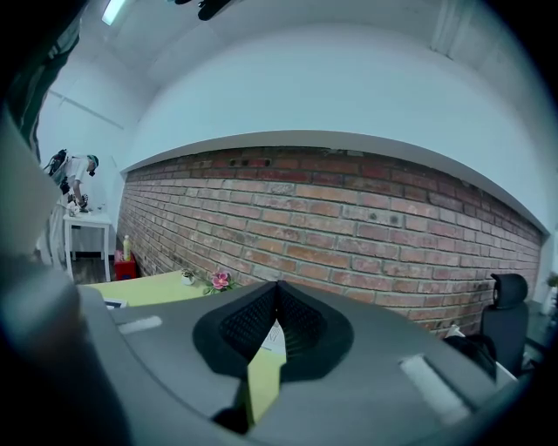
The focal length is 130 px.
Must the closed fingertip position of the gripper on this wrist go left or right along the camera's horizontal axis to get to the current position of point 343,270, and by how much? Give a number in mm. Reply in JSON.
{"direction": "right", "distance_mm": 230}

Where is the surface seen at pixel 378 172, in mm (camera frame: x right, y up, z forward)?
(376, 181, 416)

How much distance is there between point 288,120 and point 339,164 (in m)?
0.249

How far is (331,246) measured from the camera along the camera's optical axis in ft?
1.452

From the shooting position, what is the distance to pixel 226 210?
0.586m

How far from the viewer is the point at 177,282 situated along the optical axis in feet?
1.611

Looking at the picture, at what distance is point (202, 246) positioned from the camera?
0.605 m

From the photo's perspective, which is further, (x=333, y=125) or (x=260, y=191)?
(x=260, y=191)

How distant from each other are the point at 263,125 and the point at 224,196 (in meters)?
0.357

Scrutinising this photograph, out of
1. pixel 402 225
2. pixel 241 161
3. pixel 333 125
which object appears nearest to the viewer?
pixel 333 125

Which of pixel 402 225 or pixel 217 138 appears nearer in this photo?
pixel 402 225

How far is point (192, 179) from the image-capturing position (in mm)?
690

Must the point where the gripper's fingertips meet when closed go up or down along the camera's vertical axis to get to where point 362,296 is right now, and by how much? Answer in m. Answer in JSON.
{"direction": "down", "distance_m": 0.223}

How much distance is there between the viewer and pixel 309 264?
0.458 meters

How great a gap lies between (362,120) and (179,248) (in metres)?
1.041

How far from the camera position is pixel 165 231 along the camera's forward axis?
2.373 feet

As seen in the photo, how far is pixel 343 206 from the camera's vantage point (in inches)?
17.56

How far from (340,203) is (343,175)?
0.361 ft

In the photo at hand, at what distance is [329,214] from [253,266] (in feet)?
1.181

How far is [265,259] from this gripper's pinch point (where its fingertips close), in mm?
415

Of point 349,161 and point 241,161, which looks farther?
point 241,161

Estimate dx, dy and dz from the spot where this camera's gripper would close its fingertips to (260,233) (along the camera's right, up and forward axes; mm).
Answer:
(-71, 0, 418)

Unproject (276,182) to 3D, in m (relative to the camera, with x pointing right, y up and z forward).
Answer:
(-0.012, 0.153, 0.529)

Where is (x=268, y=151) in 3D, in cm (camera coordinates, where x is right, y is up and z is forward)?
(-5.2, 31.2, 55.8)

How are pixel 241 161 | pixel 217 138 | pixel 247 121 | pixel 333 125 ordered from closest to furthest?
pixel 333 125 → pixel 247 121 → pixel 217 138 → pixel 241 161

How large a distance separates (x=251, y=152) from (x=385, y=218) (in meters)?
0.629

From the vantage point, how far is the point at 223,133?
0.470 metres
